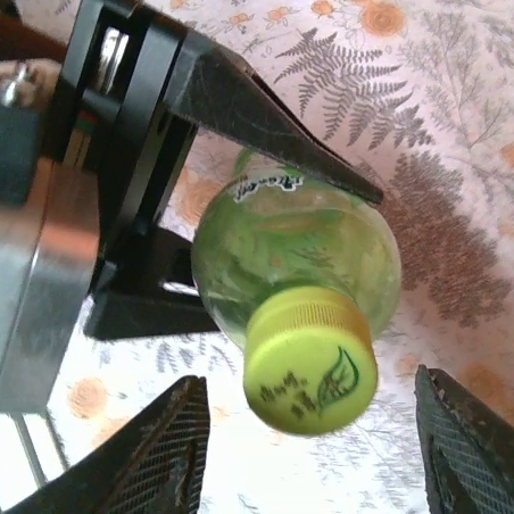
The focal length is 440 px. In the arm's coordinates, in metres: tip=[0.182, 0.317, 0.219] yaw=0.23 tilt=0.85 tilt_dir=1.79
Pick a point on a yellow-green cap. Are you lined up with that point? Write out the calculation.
Yellow-green cap: pixel (309, 369)
Going straight down, the gripper lands at: (312, 393)
Offset right in the picture: about 0.000 m
Offset up in the picture: about 0.004 m
Picture right, in the arm's axes = (cos(yaw), sin(yaw)) = (cos(0.23), sin(0.23)) = (0.974, 0.228)
Picture up, in the arm's axes = (-sin(yaw), cos(yaw)) = (-0.228, 0.974)
Move = offset right * picture right + offset up * picture up = 0.000 * (0.974, 0.228) + 0.004 * (-0.228, 0.974) = (-0.001, 0.004) m
Target = tip + move = (0.182, 0.317) + (-0.001, 0.004) = (0.181, 0.321) m
Length of the move = sqrt((-0.001)^2 + 0.004^2) = 0.004 m
Lined up (within 0.02 m)? 0.004 < 0.02, so yes
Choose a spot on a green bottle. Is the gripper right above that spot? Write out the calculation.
Green bottle: pixel (297, 258)
Going straight down, the gripper lands at: (312, 393)
Offset right in the picture: about -0.003 m
Offset up in the picture: about 0.032 m
Picture right, in the arm's axes = (cos(yaw), sin(yaw)) = (cos(0.23), sin(0.23)) = (0.974, 0.228)
Picture up, in the arm's axes = (-sin(yaw), cos(yaw)) = (-0.228, 0.974)
Move = offset right * picture right + offset up * picture up = -0.003 * (0.974, 0.228) + 0.032 * (-0.228, 0.974) = (-0.010, 0.030) m
Target = tip + move = (0.182, 0.317) + (-0.010, 0.030) = (0.172, 0.347) m
Length of the move = sqrt((-0.010)^2 + 0.030^2) = 0.032 m
Lined up (within 0.02 m)? 0.032 >= 0.02, so no
